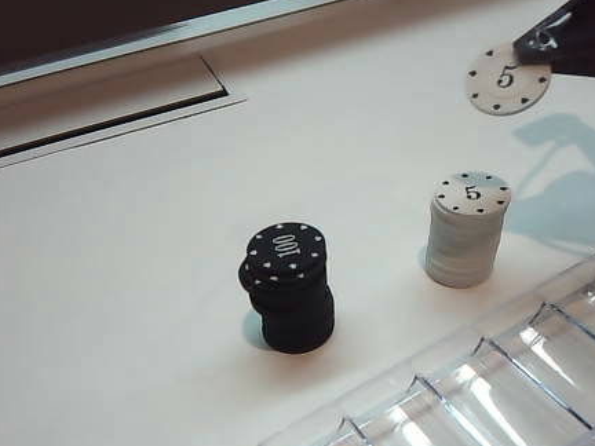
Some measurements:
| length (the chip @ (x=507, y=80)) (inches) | 1.4 |
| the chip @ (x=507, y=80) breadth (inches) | 1.0 |
